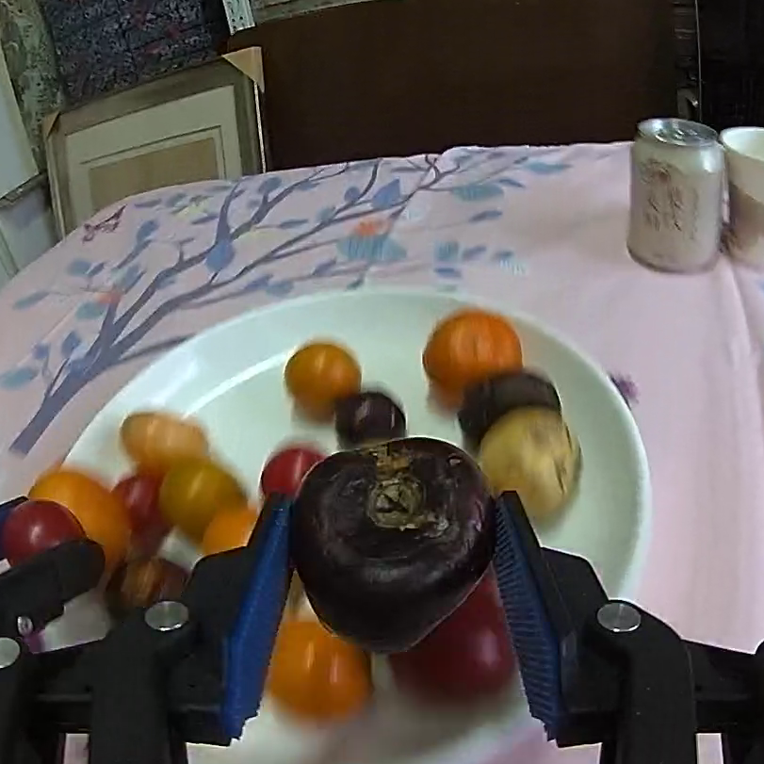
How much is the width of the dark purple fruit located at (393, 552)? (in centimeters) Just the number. 4.0
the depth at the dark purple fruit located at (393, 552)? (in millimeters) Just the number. 106
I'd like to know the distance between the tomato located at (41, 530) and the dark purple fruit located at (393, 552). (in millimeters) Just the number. 124
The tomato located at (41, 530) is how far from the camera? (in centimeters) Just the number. 15.5
